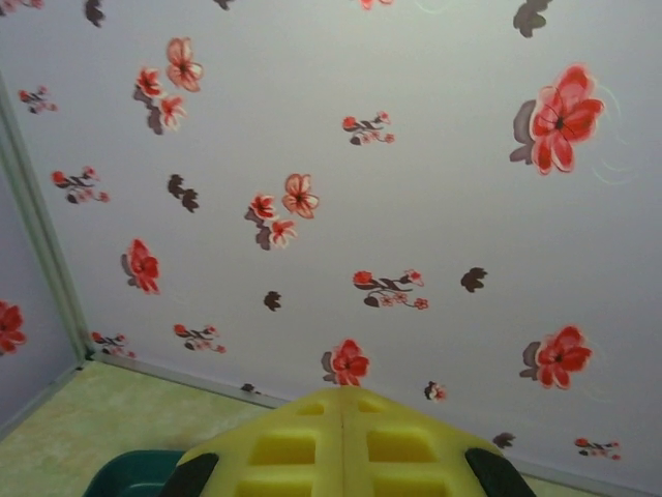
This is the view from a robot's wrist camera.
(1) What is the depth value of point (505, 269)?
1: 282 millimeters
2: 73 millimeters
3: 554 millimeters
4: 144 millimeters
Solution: 3
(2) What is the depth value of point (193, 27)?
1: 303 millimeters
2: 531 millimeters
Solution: 2
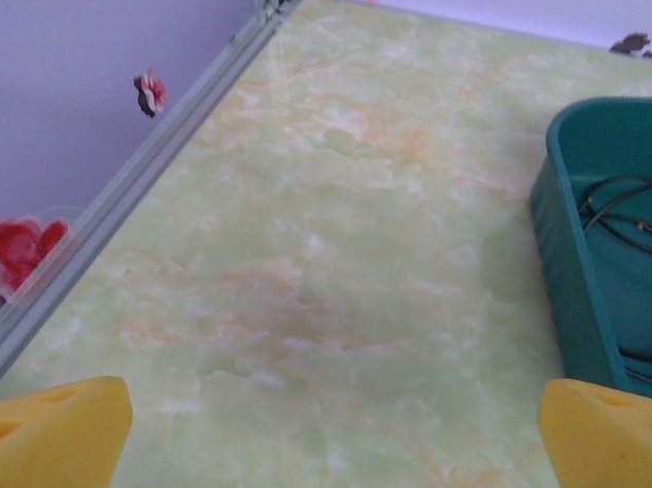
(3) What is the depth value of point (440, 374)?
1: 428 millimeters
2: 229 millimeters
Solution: 2
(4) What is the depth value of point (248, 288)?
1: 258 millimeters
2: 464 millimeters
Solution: 1
